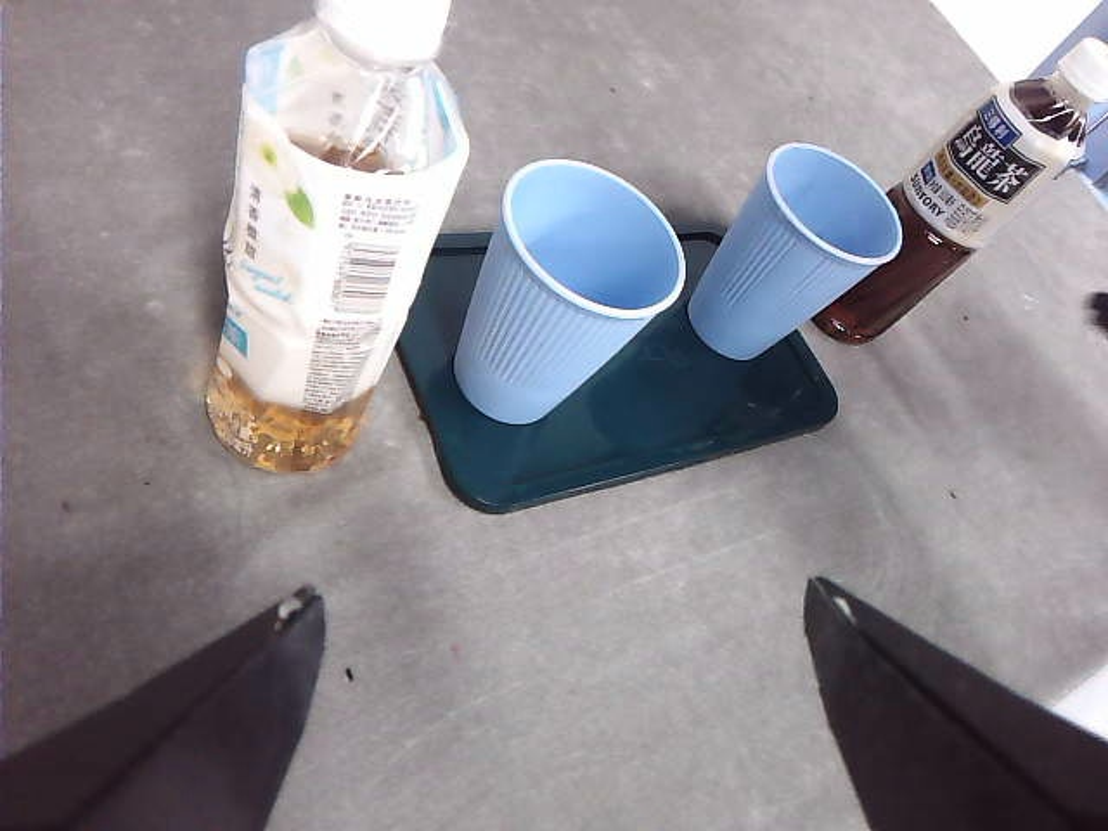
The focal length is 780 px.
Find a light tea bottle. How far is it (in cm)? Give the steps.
Pixel: (338, 243)
Edges: (227, 219), (433, 244)
Size in the image = √((433 − 227)² + (244 − 219)²) = 208 px
True size ≈ 6.2 cm
Distance from the camera = focal length × true size ÷ size in the image = 780 × 6.2 ÷ 208 = 23.2 cm
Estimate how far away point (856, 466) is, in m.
0.486
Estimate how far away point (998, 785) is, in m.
0.075
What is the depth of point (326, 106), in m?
0.208
